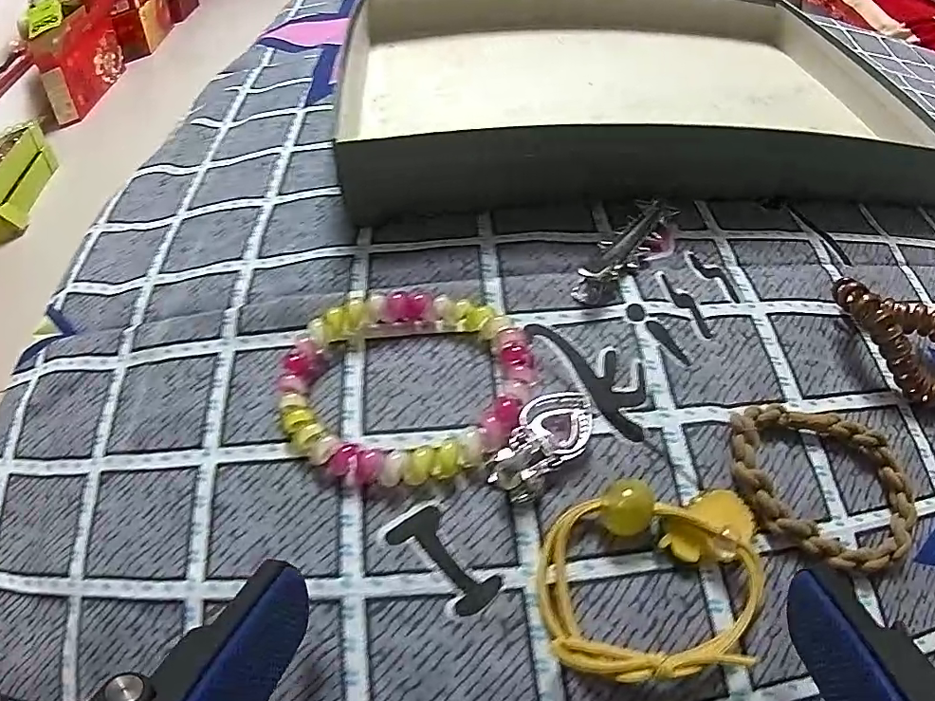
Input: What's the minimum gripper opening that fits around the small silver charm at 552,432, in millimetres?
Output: 16
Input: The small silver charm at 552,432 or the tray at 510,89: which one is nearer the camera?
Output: small silver charm
